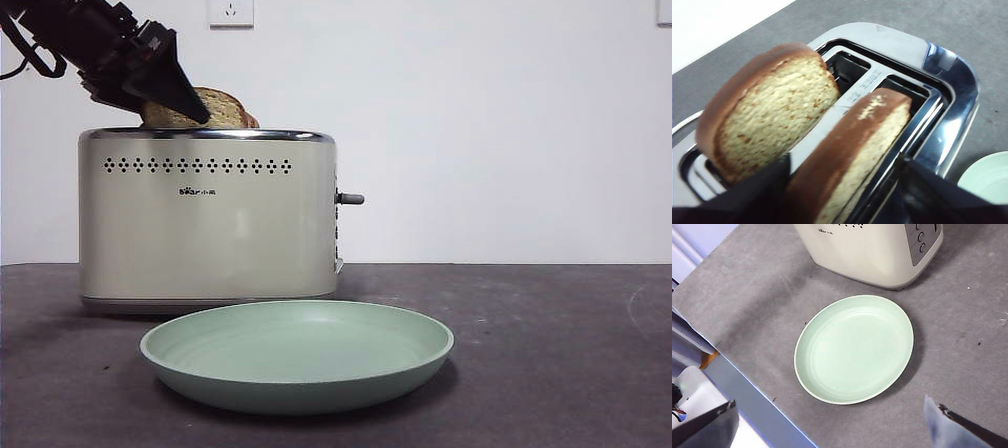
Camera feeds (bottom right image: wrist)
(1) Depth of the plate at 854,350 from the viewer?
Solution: Approx. 45.0 centimetres.
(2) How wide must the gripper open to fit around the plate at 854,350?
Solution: Approx. 19.7 centimetres.
